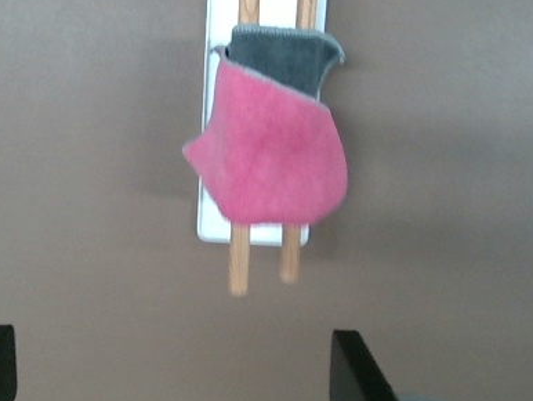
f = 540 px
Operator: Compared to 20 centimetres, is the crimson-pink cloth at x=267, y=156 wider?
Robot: No.
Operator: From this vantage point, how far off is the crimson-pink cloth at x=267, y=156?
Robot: 37.4 centimetres or so.
